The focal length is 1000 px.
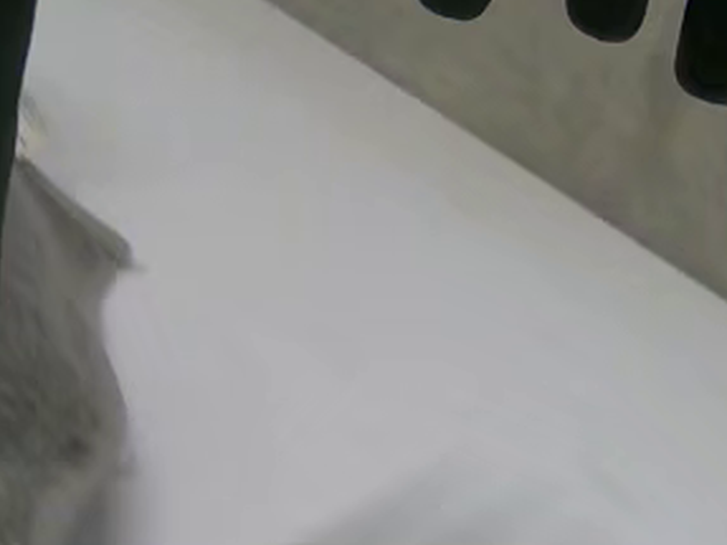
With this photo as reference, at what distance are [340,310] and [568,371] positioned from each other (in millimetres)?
125

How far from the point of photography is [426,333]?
48.7cm

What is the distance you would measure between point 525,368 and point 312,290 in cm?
11.3

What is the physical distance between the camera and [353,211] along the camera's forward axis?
1.880ft

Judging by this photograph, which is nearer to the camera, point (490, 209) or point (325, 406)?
point (325, 406)

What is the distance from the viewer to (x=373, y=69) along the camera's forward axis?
83.9cm

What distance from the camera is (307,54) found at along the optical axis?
0.792 meters

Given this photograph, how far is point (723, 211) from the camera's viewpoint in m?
0.693

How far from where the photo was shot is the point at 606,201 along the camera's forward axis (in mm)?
741

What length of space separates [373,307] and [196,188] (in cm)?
11.5

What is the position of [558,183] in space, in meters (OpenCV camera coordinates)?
(0.150, -0.067, 0.762)

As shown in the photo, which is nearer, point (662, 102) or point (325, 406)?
point (325, 406)

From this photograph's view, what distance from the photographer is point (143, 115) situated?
58.0cm

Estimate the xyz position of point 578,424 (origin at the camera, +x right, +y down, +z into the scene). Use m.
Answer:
(0.103, 0.073, 0.470)

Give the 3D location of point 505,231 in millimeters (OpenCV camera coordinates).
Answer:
(90, -25, 628)

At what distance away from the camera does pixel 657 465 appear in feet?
1.537

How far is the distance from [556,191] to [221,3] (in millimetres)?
314

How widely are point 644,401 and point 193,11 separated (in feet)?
1.529

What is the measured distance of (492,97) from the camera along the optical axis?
0.784 metres

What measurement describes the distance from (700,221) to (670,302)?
9.7 cm

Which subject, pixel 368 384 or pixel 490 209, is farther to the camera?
pixel 490 209
